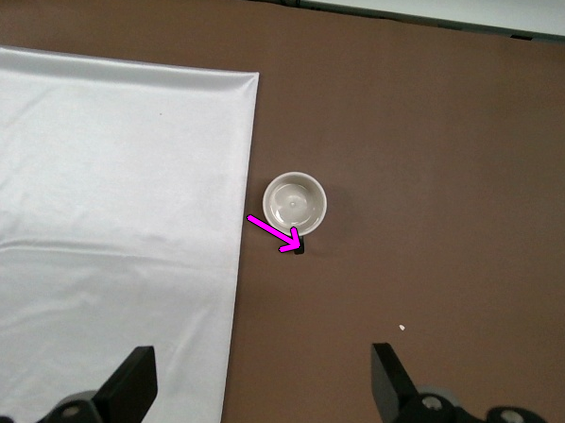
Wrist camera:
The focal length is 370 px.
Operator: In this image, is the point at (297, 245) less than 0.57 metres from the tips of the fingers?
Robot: yes
